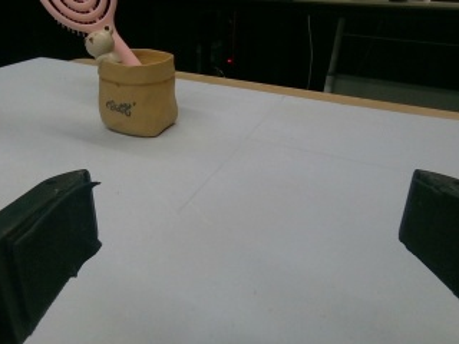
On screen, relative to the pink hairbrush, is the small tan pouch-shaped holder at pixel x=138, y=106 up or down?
down
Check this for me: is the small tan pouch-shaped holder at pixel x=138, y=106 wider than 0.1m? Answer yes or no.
No.
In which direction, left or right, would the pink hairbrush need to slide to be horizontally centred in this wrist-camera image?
right
